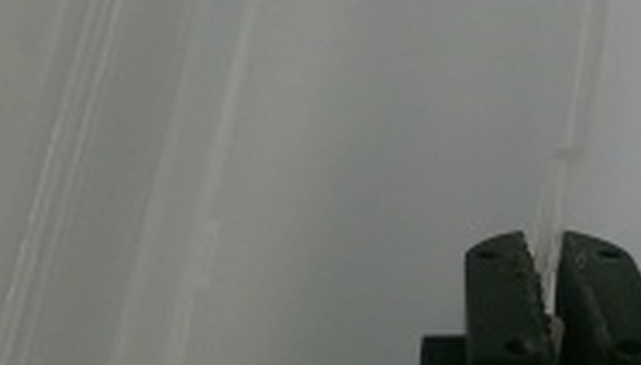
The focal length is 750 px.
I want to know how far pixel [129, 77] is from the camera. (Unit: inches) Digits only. 7
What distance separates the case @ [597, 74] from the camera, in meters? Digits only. 0.14
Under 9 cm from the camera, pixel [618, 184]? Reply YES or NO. NO.
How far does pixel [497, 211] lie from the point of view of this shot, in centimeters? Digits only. 14
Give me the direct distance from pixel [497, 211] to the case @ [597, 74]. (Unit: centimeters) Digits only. 3
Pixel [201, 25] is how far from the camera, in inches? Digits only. 7
